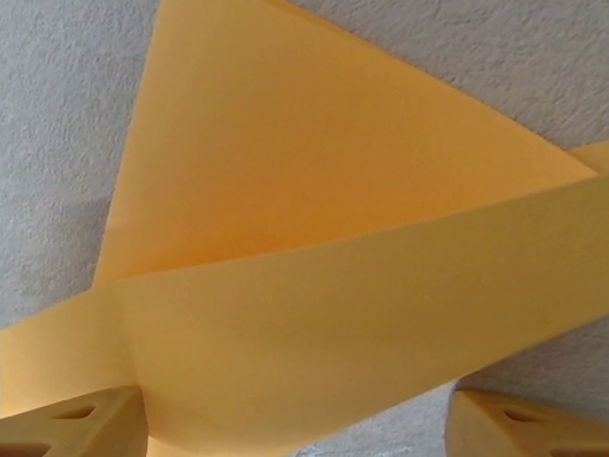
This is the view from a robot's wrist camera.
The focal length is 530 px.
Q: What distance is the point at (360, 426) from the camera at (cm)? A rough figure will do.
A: 10 centimetres
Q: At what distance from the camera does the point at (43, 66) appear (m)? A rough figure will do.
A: 0.09 metres
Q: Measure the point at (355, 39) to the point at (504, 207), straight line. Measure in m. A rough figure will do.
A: 0.03 metres
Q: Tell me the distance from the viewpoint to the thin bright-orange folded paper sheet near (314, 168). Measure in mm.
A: 75 millimetres
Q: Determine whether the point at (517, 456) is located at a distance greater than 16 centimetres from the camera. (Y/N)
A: N
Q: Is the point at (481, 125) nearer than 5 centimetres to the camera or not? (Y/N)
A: N
